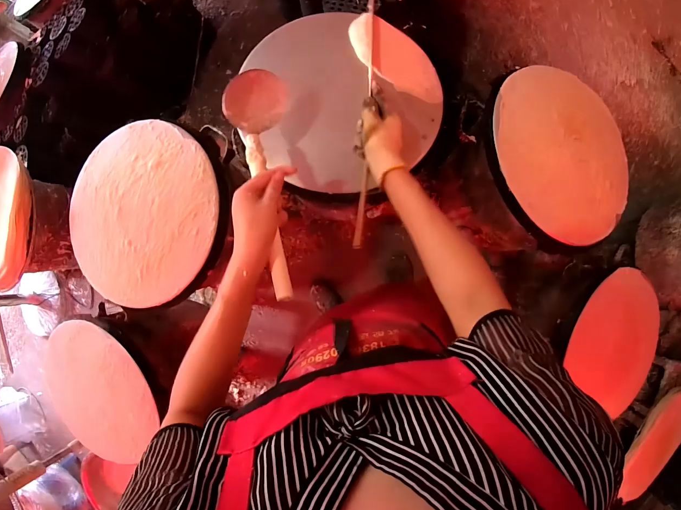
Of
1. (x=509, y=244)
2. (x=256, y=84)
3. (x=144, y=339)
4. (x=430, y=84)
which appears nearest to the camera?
(x=256, y=84)

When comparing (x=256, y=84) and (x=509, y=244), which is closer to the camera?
(x=256, y=84)

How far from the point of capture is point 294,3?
0.903 m

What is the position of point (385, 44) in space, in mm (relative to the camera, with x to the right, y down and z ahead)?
(98, -390, 534)

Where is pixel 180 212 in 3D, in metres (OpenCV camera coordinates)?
(-0.288, -0.076, 0.554)

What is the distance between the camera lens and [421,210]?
1.373 feet

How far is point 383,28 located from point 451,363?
581 millimetres

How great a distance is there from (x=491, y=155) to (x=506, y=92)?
0.458 ft

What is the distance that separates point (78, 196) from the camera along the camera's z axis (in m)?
0.565

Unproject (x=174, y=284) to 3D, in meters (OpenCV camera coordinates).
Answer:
(-0.302, 0.058, 0.560)

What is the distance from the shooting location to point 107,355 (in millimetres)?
561

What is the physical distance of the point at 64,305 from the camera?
1370mm

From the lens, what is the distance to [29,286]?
1304 millimetres

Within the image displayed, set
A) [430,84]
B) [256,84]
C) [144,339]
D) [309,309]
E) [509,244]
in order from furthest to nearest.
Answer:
[309,309] > [509,244] > [144,339] > [430,84] > [256,84]

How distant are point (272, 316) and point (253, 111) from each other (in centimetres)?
107.2

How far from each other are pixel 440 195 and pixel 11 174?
1201mm

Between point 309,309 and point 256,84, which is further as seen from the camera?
point 309,309

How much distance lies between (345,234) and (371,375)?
1144mm

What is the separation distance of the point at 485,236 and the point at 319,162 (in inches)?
20.66

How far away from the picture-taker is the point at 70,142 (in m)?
0.893

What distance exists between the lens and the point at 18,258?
1.769 feet

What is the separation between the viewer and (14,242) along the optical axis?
521 millimetres

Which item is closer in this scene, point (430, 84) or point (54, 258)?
point (430, 84)
